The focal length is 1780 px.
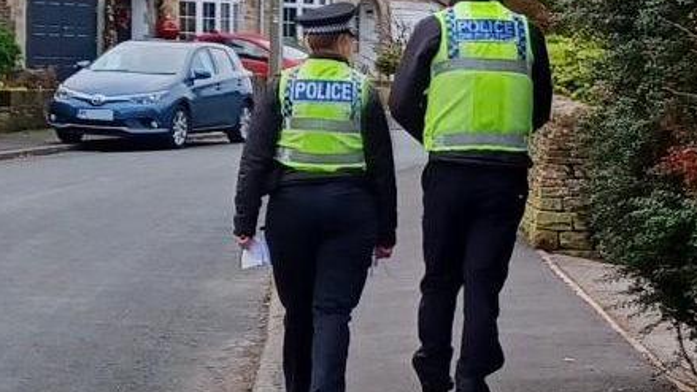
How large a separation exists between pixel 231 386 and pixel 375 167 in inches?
92.8

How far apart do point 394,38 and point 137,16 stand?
26.5 ft

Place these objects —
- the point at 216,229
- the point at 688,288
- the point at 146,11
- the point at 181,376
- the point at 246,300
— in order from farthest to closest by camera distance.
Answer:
1. the point at 146,11
2. the point at 216,229
3. the point at 246,300
4. the point at 181,376
5. the point at 688,288

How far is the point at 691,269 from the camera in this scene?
275 inches

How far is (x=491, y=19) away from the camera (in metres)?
7.42

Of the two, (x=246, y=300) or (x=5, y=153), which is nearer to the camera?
(x=246, y=300)

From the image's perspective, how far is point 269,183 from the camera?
785cm

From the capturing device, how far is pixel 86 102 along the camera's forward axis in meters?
26.6

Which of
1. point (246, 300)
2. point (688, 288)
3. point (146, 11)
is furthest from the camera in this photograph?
point (146, 11)

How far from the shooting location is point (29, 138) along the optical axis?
27864mm

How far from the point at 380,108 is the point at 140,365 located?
3.01 m

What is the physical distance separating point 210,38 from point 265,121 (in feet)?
99.4

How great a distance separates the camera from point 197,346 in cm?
1093

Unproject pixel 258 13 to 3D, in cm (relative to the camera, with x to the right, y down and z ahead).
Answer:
(-236, -479, 4699)

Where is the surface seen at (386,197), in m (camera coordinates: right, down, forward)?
(0.17, 0.01, 7.85)

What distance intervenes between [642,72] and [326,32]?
1.47 m

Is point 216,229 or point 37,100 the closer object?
point 216,229

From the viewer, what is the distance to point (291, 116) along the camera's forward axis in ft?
25.7

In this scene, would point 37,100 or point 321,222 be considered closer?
point 321,222

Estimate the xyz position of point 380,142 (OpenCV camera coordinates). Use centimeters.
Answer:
(14, -24, 784)

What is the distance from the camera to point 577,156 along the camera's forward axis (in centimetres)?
817

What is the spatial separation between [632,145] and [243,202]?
1.75 m

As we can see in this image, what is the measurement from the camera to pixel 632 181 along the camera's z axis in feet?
24.0
